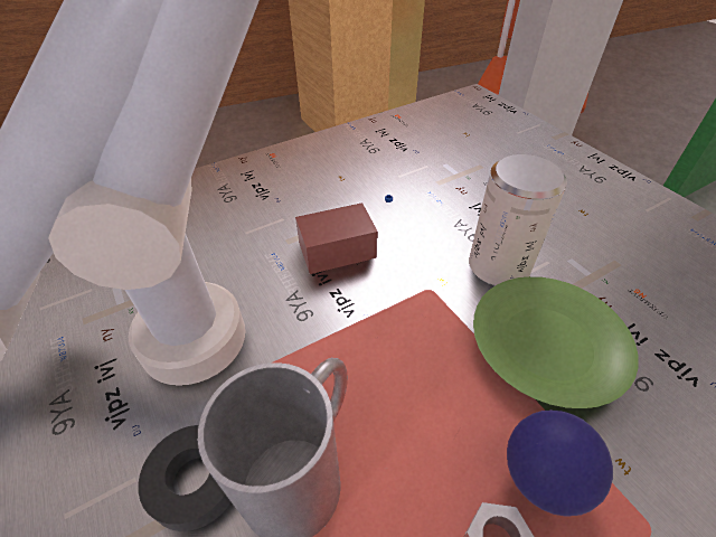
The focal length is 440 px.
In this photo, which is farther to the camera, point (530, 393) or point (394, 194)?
point (394, 194)

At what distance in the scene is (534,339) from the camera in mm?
405

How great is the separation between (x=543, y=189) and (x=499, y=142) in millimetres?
311

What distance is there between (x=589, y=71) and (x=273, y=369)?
1535 millimetres

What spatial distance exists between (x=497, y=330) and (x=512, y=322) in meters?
0.023

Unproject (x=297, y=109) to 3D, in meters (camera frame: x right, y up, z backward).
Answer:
(-0.375, 0.981, -2.686)

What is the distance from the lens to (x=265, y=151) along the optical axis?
64.1 cm

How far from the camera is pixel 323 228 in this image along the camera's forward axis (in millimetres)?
463

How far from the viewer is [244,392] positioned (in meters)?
0.272

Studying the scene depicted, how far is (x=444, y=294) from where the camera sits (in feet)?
1.478

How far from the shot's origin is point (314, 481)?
0.781 ft

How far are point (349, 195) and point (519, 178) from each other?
24.1cm

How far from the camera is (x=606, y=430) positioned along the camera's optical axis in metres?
0.352

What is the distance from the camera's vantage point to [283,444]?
0.341m

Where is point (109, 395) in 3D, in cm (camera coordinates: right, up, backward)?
(-21.5, -11.0, -37.6)

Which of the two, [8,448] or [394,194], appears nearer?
[8,448]

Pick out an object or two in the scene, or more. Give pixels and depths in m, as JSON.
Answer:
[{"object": "mug", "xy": [275, 444], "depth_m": 0.341}, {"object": "can", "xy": [515, 217], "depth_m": 0.387}, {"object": "plate", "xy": [555, 342], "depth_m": 0.403}]

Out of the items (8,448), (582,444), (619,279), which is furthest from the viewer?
(619,279)
